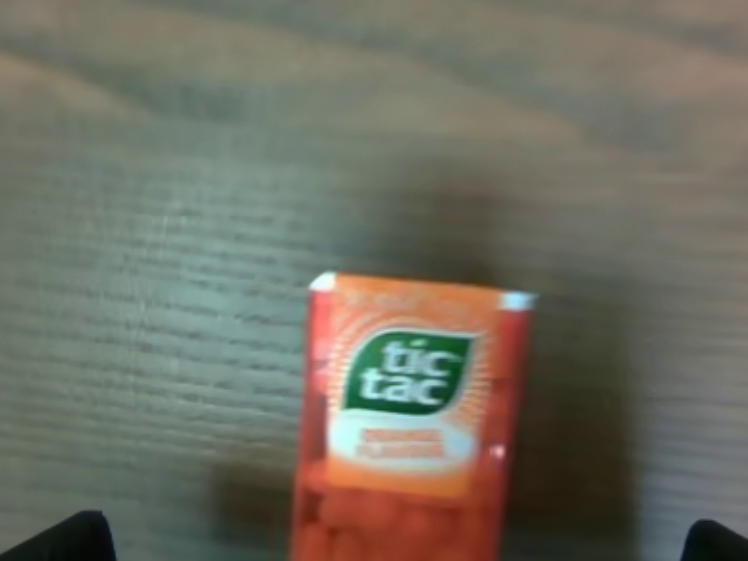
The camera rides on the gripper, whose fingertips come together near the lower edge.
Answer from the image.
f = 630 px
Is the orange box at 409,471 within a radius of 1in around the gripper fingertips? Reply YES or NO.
YES

